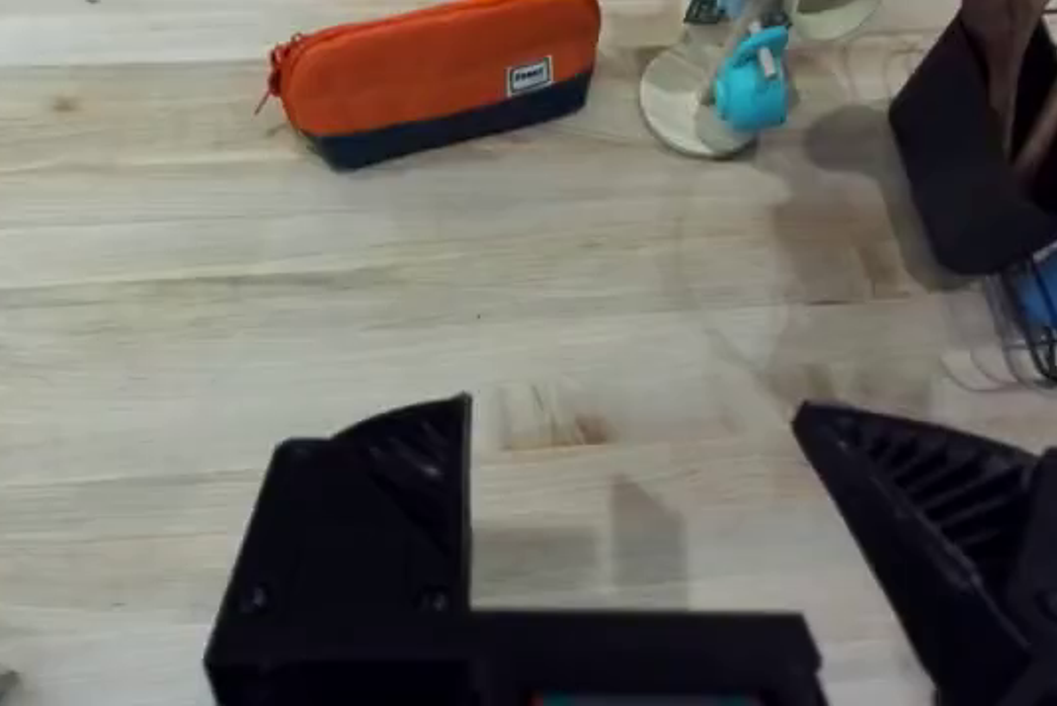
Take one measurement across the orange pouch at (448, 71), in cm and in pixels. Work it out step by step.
Real span ≈ 22.8 cm
Endpoints: (288, 111), (597, 35)
Span in pixels = √((597 − 288)² + (111 − 35)²) = 318 px
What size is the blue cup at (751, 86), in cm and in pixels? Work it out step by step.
Real span ≈ 6.3 cm
Endpoints: (751, 34), (751, 131)
Span in pixels = 131 − 34 = 97 px
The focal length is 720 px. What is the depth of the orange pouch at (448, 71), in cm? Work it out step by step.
Depth = focal length × real span / span in pixels = 720 × 22.8 / 318 = 51.6 cm
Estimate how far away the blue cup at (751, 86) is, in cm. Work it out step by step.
Depth = focal length × real span / span in pixels = 720 × 6.3 / 97 = 46.8 cm
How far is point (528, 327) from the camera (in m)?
0.514
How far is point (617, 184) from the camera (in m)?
0.551
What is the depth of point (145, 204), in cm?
53.0
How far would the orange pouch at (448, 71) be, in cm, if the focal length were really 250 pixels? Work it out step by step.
Depth = focal length × real span / span in pixels = 250 × 22.8 / 318 = 17.9 cm
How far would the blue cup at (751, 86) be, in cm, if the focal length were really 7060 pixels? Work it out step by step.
Depth = focal length × real span / span in pixels = 7060 × 6.3 / 97 = 458.5 cm
